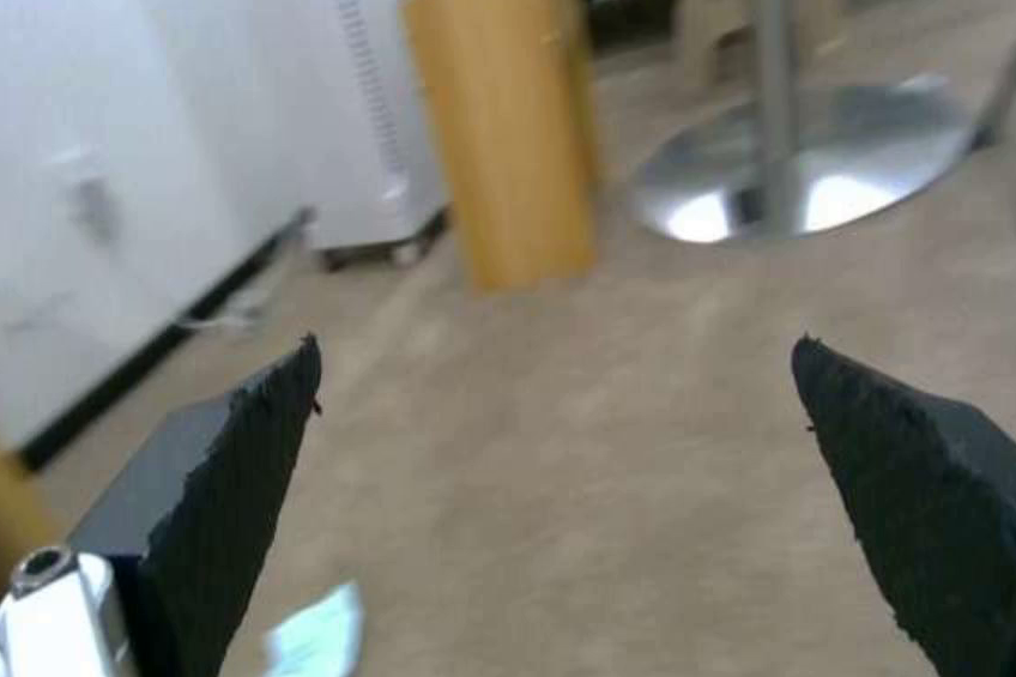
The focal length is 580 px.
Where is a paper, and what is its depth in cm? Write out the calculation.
Location: (307, 659)
Endpoints: (266, 639), (356, 665)
Size in the image = √((356 - 266)² + (665 - 639)²) = 94 px
Real size ≈ 10.4 cm
Depth = focal length · real size / size in the image = 580 · 10.4 / 94 = 64.2 cm
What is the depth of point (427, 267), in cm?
127.5
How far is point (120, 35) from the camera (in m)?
1.32
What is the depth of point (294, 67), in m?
1.20
